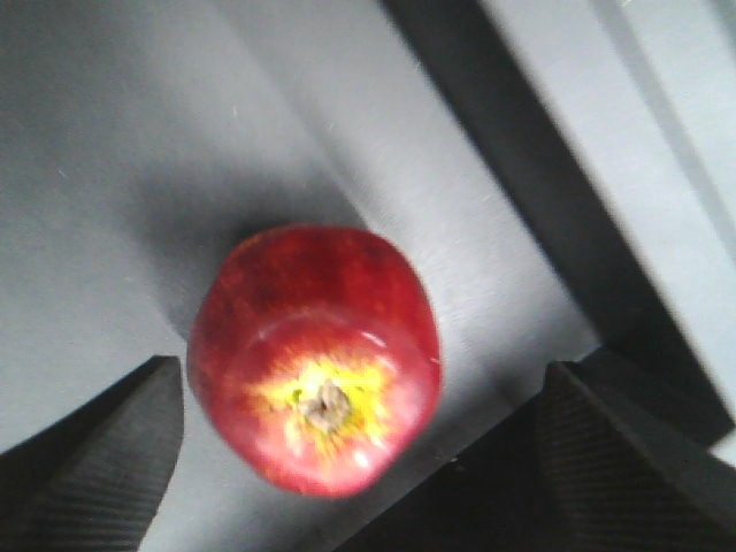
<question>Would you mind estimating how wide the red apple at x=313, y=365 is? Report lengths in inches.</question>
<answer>I'd estimate 2.9 in.</answer>
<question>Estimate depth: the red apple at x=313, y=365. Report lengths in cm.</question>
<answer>It's about 13.8 cm away.</answer>
